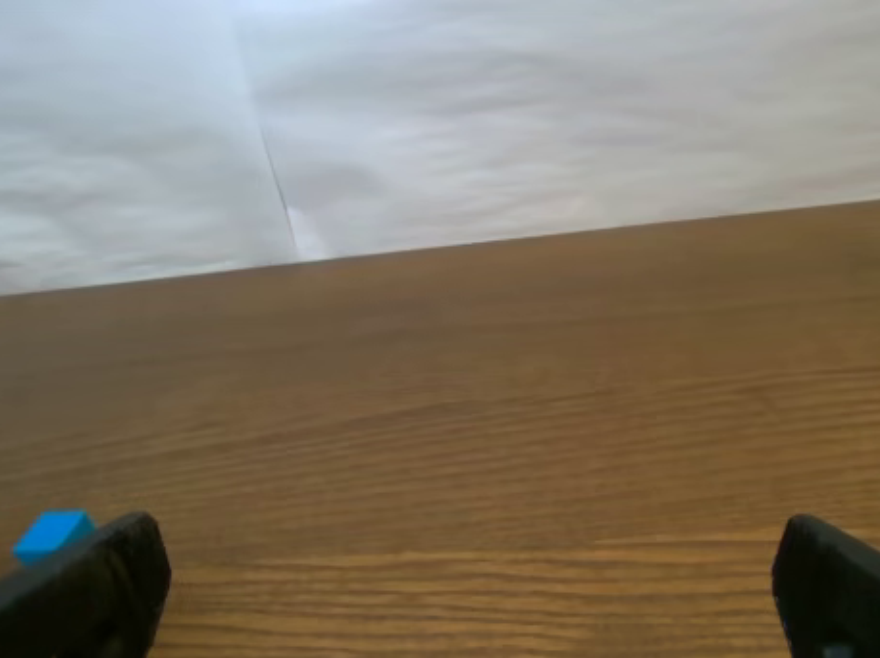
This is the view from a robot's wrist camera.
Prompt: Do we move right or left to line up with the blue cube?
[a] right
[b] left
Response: [b] left

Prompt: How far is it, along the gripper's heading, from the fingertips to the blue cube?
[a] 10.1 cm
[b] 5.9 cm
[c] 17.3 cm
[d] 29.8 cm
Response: [c] 17.3 cm

